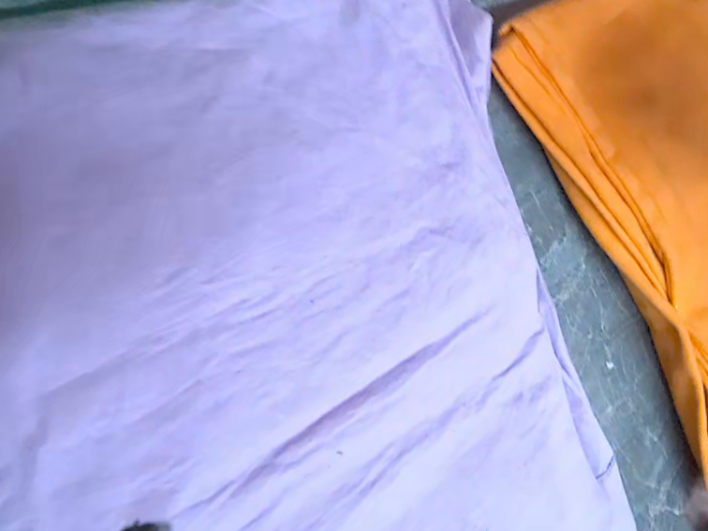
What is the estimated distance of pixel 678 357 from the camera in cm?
36.7

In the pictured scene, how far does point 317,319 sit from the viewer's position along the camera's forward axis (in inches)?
9.96

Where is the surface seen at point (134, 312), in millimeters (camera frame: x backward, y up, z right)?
(-221, -13, -71)

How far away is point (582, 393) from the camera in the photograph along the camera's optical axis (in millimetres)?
326

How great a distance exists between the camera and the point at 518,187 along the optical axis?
1.155 feet

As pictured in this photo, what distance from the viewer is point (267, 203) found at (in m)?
0.252

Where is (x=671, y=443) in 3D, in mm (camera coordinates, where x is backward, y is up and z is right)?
(-383, -102, 199)

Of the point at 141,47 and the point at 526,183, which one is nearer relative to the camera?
the point at 141,47

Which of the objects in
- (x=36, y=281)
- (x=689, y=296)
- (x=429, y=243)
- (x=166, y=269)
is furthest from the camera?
(x=689, y=296)

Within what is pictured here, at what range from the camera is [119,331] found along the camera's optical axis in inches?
8.56

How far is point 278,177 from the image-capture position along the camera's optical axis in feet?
0.839

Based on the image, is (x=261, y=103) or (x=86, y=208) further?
(x=261, y=103)

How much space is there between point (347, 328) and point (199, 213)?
71mm

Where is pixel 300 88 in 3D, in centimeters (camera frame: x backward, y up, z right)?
(-26.8, 7.2, -2.2)

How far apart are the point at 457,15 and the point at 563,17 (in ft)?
0.324

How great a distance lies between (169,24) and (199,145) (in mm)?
46

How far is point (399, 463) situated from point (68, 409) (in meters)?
0.121

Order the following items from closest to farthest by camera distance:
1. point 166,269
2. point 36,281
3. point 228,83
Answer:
point 36,281, point 166,269, point 228,83

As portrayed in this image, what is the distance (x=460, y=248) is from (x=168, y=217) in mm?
127

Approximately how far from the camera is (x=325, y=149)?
0.881 feet

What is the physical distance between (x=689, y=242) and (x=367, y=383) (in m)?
0.251

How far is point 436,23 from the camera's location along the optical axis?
0.303 meters

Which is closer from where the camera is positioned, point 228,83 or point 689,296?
point 228,83
